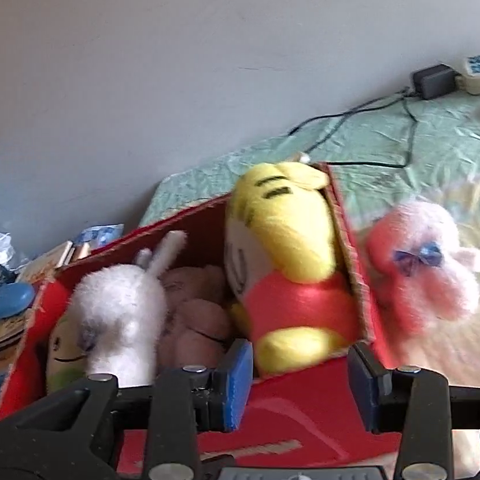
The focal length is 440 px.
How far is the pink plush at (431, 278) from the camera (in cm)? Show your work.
Actual size ≈ 10.4 cm
Opposite edges: (401, 204), (448, 321)
Apparent size = √((448 − 401)² + (321 − 204)²) = 126 px
Depth = focal length × actual size / apparent size = 440 × 10.4 / 126 = 36.3 cm
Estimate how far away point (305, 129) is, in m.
0.719
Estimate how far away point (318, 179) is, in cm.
28.8
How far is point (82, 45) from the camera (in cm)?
62.2
